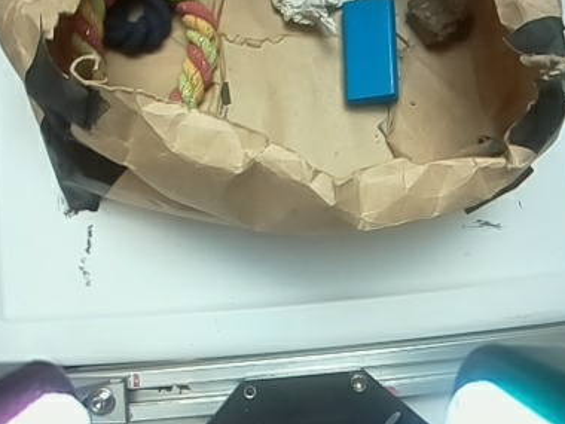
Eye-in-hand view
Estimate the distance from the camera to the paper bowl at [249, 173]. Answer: 19 cm
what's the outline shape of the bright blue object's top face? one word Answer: Rectangle
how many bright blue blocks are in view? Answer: There is one bright blue block.
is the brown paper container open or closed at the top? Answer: It's open at the top.
